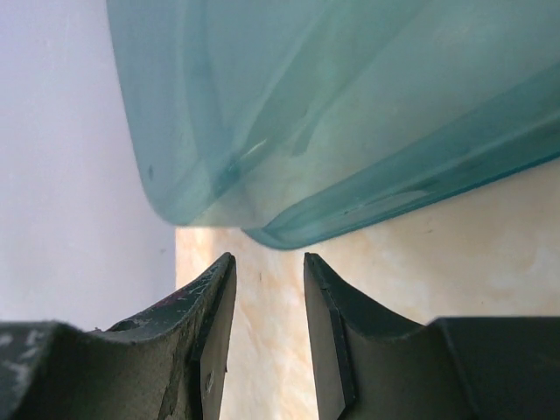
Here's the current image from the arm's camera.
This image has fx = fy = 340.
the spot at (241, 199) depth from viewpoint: 27 centimeters
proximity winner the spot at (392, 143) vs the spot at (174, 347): the spot at (174, 347)
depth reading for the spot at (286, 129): 21 centimeters
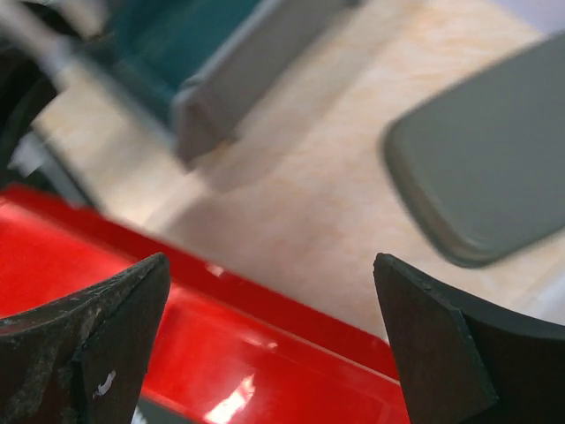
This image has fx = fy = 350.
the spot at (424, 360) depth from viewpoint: 10 centimeters
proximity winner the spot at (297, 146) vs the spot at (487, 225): the spot at (487, 225)
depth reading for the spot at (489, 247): 43 centimeters
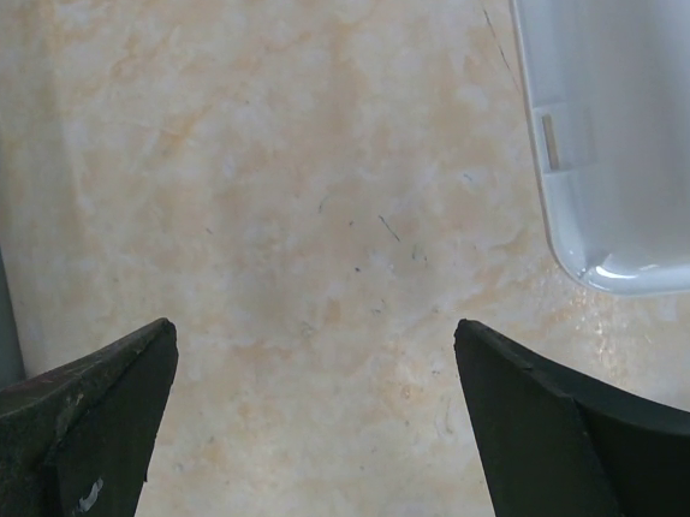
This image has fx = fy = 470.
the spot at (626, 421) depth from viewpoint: 7 centimeters
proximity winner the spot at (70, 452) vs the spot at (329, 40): the spot at (70, 452)
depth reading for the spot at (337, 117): 36 centimeters
